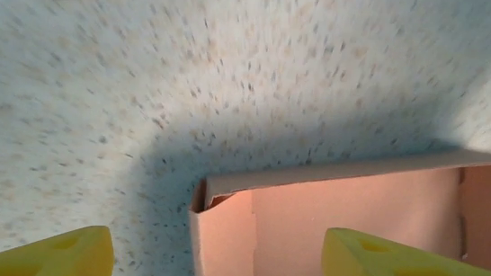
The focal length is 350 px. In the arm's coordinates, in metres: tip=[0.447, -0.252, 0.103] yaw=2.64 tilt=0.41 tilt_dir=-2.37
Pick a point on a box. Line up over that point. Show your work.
Box: pixel (259, 224)
Where the gripper would land: (196, 170)
Offset right in the picture ~ 0.032 m
Offset up in the picture ~ -0.029 m
Picture right, in the arm's axes = (cos(yaw), sin(yaw)) = (cos(2.64), sin(2.64)) = (-0.877, 0.481)
Picture up, in the arm's axes = (-sin(yaw), cos(yaw)) = (-0.481, -0.877)
Move = offset right * picture right + offset up * picture up = 0.032 * (-0.877, 0.481) + (-0.029) * (-0.481, -0.877) = (-0.014, 0.041) m
Goal = tip + move = (0.447, -0.252) + (-0.014, 0.041) = (0.433, -0.211) m
Distance to move = sqrt((-0.014)**2 + 0.041**2) = 0.043 m
Lined up to begin with (within 0.02 m)? 0.043 >= 0.02, so no
